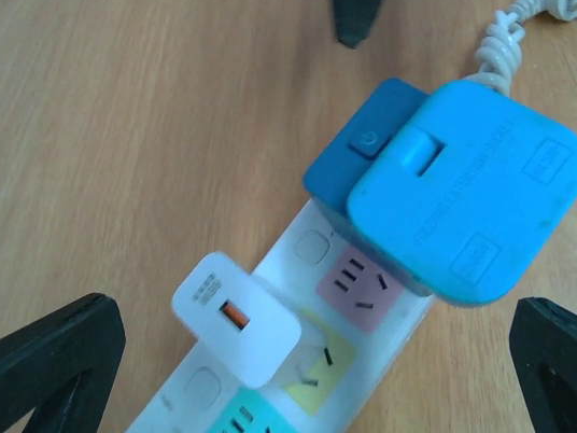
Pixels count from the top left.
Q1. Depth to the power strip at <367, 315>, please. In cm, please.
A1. About 19.3 centimetres from the camera.

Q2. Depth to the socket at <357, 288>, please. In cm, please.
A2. About 19.8 centimetres from the camera.

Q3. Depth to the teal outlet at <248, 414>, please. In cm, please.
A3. About 18.7 centimetres from the camera.

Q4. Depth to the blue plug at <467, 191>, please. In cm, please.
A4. About 12.8 centimetres from the camera.

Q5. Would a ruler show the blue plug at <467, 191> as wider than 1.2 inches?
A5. yes

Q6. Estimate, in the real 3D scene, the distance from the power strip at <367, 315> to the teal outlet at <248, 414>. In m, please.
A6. Roughly 0.069 metres in a straight line.

